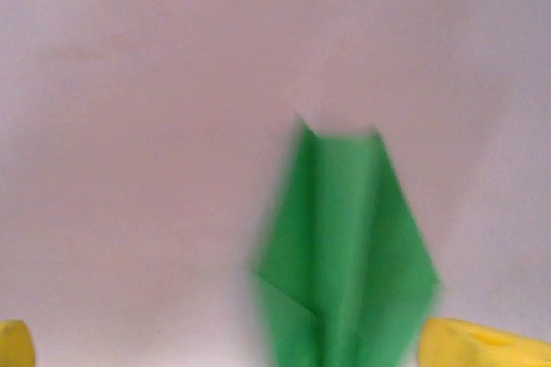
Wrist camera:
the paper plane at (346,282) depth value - 246 millimeters.
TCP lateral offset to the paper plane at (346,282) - 72 millimeters to the right.
